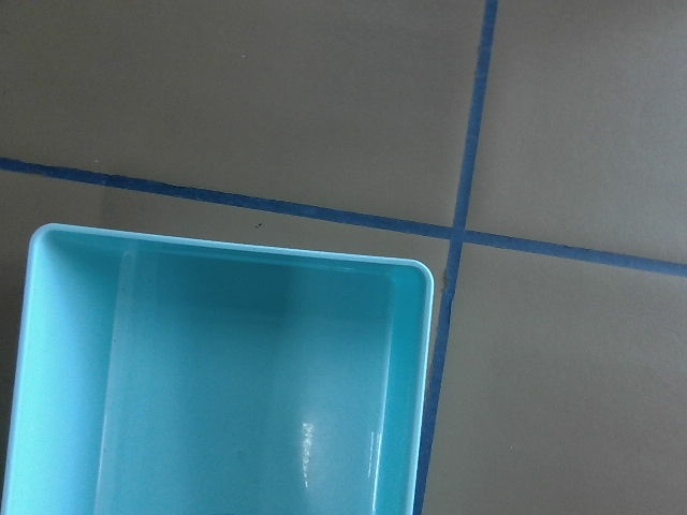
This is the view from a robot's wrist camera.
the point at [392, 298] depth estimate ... 40 cm
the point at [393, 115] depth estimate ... 41 cm
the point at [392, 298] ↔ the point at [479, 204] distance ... 11 cm
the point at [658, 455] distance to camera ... 40 cm
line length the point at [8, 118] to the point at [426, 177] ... 35 cm
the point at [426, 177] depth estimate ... 41 cm
